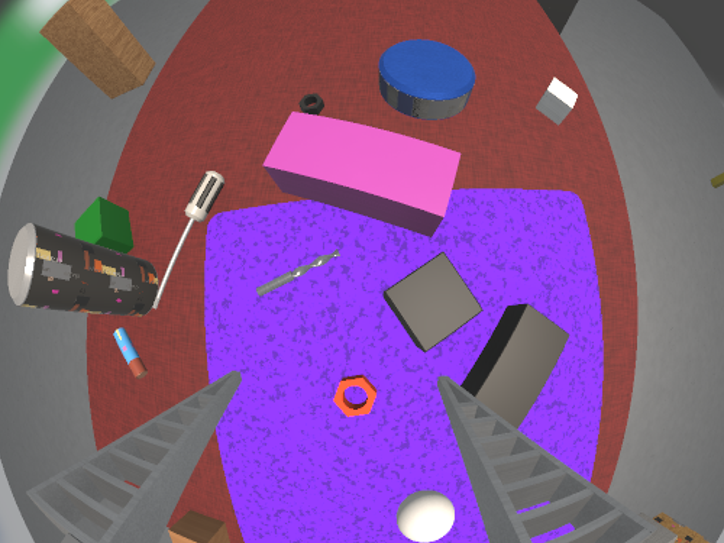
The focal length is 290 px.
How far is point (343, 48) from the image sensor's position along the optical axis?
0.809 feet

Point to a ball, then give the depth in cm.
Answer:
(424,516), 13.8 cm

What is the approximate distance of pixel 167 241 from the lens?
8.70 inches

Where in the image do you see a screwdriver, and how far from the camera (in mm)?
(197, 212), 204 mm

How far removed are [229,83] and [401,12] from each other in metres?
0.229

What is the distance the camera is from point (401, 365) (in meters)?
0.193

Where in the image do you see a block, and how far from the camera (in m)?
(432, 301), 0.157 m

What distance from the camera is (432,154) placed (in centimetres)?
17.0

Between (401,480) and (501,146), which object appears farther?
(501,146)

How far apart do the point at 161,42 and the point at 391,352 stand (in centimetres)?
259.7

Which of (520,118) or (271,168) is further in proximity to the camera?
(520,118)

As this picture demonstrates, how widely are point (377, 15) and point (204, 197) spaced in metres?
0.300

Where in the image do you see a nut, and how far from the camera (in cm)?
(351, 406), 18.3 cm

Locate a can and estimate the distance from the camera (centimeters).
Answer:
(77, 275), 12.2 centimeters

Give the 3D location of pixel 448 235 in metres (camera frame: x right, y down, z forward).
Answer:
(0.064, -0.027, 0.206)

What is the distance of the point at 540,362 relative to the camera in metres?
0.155

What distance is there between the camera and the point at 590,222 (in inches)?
7.90

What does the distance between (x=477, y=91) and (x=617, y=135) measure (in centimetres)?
152.5

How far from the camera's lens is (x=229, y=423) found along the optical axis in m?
0.192

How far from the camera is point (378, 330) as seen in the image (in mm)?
198

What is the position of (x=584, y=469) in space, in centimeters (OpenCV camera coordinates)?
(20.5, 18.3, 16.3)
